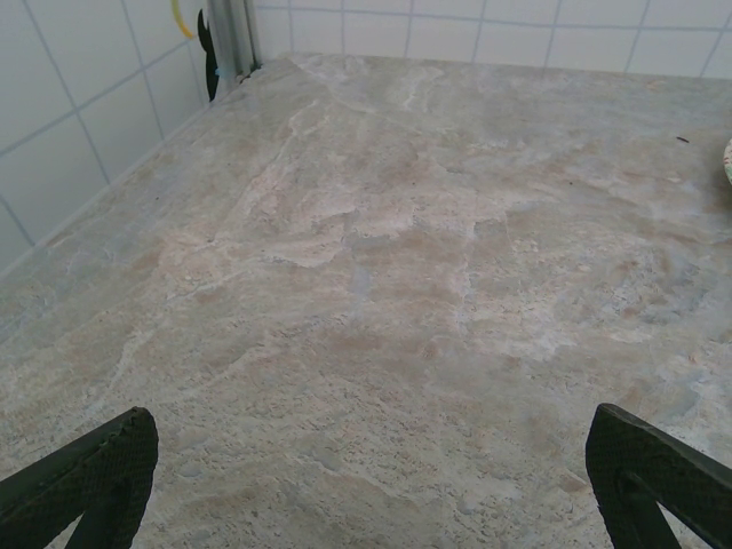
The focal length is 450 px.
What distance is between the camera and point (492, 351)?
7.35 inches

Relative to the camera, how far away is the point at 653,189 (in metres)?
0.277

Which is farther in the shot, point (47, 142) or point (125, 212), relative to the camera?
point (47, 142)

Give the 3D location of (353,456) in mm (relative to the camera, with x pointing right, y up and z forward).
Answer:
(-4, -62, 154)

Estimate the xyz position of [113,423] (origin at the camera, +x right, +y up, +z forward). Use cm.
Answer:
(-4.7, -2.7, 8.2)

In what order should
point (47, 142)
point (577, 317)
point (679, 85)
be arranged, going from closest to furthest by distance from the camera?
point (577, 317), point (47, 142), point (679, 85)

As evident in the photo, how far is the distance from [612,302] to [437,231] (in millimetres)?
93

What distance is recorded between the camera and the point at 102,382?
178 millimetres

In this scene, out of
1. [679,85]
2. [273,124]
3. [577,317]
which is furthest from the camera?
[679,85]

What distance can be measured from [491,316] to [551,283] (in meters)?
0.040

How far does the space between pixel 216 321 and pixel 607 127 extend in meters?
0.322

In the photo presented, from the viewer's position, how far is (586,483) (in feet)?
0.479

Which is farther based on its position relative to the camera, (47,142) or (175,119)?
(175,119)

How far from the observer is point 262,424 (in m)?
0.163

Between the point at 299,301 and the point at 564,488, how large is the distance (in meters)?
0.129

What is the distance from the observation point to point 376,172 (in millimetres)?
297

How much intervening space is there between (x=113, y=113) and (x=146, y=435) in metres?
0.351

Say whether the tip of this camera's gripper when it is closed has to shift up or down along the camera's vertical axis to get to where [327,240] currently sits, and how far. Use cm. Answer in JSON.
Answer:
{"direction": "up", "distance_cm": 5.2}

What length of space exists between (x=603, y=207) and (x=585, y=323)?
0.329ft

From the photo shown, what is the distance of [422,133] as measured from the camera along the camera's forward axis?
1.115 feet

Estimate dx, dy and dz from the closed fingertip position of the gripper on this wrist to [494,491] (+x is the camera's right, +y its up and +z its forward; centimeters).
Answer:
(4.1, -3.7, 4.9)

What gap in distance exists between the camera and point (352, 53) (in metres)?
0.495

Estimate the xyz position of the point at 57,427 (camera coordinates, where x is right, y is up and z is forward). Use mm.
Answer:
(-113, -56, 163)

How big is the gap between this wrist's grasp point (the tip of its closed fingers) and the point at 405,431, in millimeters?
70

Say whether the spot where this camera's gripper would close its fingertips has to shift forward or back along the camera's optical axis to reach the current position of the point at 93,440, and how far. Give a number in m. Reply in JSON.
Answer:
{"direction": "back", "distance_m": 0.019}

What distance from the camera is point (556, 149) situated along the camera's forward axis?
31.8 cm
